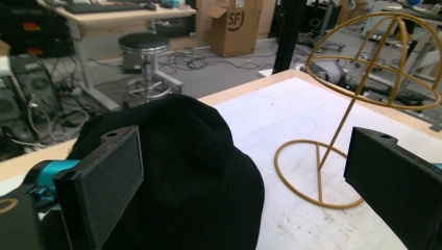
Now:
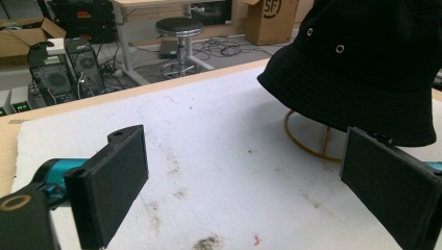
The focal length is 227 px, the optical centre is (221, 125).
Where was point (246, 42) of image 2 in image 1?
[212, 54]
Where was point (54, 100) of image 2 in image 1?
[1, 129]
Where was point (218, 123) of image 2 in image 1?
hidden
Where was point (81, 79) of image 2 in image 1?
[33, 103]
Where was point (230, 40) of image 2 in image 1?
[196, 52]
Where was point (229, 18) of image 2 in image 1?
[194, 30]
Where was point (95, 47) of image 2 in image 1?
[47, 64]
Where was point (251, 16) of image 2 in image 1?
[216, 28]
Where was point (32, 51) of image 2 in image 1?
out of view
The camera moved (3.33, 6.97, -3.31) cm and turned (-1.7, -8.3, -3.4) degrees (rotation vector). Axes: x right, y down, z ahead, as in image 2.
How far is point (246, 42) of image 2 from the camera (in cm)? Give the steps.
In image 1: (212, 54)
Lens distortion: small
Without the rotation = (212, 54) rotated by (1.7, 8.3, 3.4) degrees = (250, 47)
Parallax in y = 47 - 42 = 5 px, too small to triangulate
Estimated depth ≈ 272.9 cm
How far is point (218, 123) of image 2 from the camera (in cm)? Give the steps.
In image 1: hidden, so can't triangulate
Estimated depth ≈ 40.8 cm
